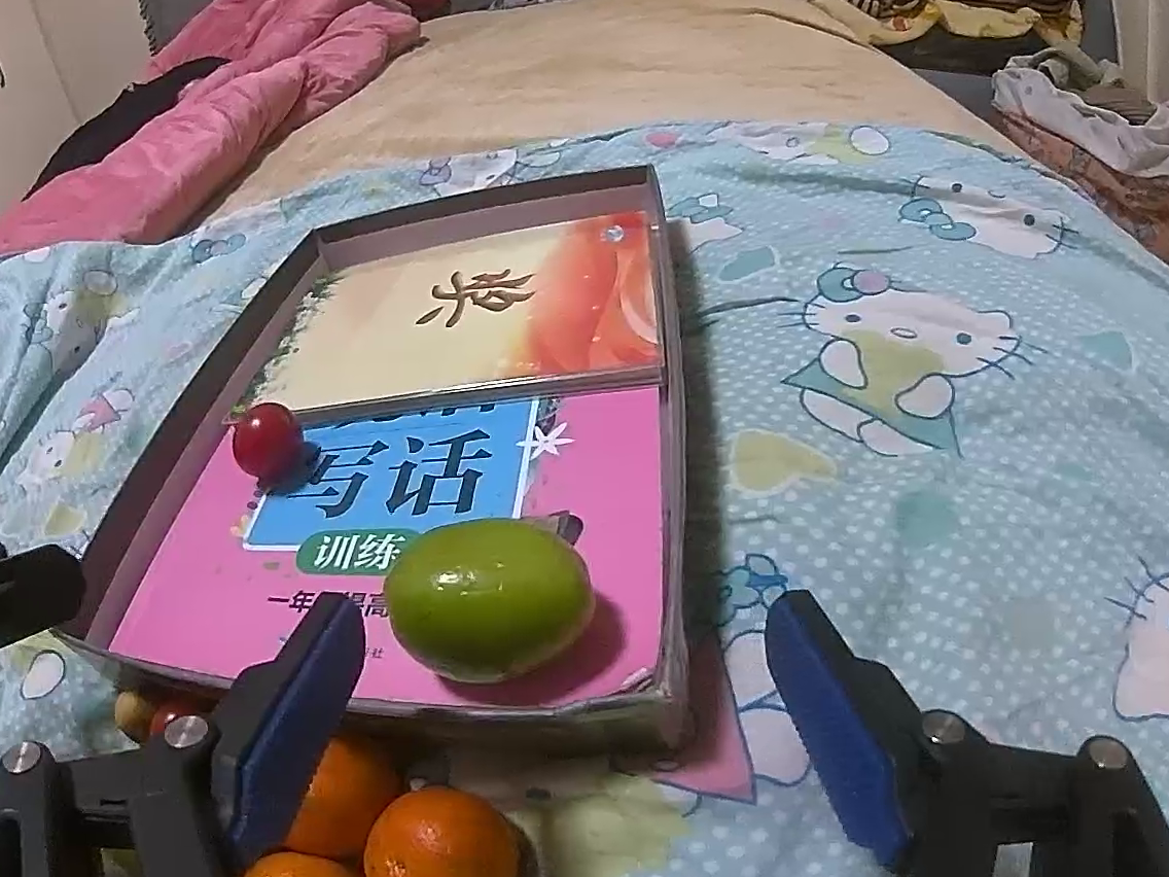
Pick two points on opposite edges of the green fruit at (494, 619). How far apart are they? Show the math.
Real span ≈ 4.2 cm
Edge pixels: (475, 520), (506, 681)
Apparent span = sqrt((506 - 475)^2 + (681 - 520)^2) = 164 px
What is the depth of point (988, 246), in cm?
27.0
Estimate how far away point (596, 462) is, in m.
0.218
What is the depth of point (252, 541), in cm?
22.3
